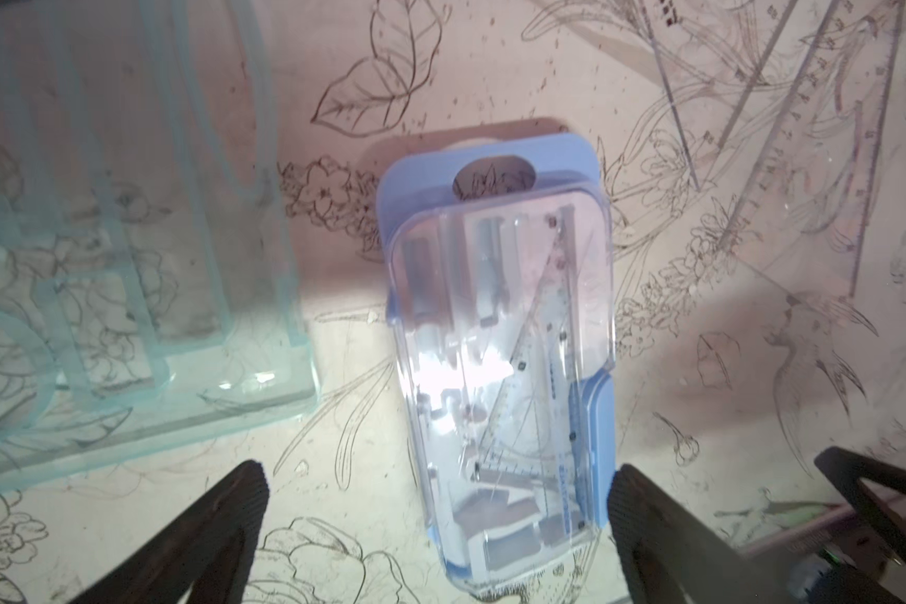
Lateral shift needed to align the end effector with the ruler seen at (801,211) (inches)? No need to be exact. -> right: 9
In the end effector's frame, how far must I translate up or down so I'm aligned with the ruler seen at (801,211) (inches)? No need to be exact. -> up: 1
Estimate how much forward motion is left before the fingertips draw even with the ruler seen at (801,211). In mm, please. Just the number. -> 152
